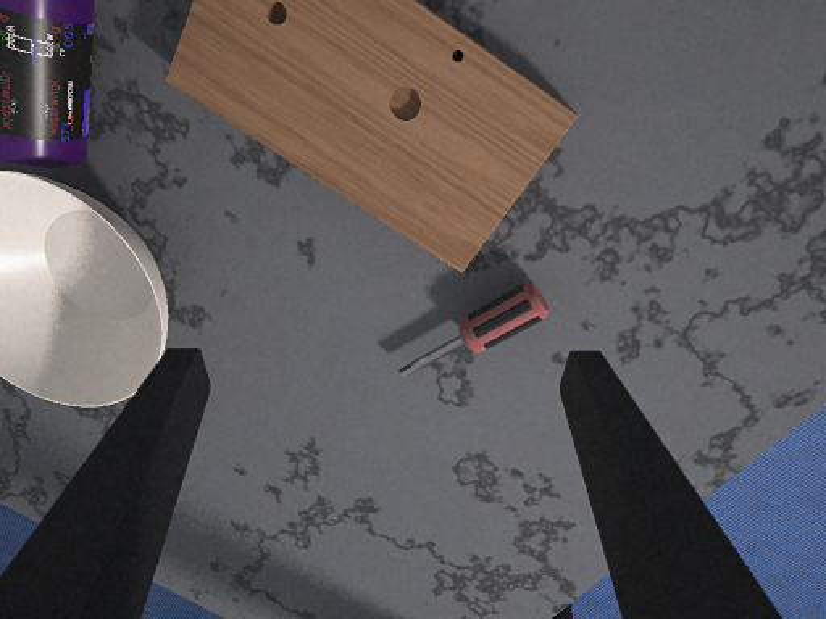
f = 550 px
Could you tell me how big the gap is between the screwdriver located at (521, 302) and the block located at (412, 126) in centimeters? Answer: 2.8 cm
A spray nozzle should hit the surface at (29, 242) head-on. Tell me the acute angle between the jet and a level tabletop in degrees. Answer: 43 deg
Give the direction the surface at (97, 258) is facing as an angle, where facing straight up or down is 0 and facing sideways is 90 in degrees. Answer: 0 deg
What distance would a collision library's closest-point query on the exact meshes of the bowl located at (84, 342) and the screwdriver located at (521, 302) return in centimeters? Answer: 14.3 cm
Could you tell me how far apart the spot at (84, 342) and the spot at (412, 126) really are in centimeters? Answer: 27.2 cm
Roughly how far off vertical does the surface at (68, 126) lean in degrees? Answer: 12 deg
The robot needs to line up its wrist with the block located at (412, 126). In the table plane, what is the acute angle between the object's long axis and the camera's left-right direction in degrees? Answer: 32 deg
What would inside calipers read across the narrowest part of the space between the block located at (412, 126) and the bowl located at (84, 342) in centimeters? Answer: 7.5 cm
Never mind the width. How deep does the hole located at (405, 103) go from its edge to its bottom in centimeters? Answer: 0.5 cm
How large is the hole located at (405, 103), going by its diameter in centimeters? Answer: 1.6 cm
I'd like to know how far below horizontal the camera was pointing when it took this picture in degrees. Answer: 62 deg
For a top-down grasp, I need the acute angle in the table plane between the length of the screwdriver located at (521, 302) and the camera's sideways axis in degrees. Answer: 36 deg
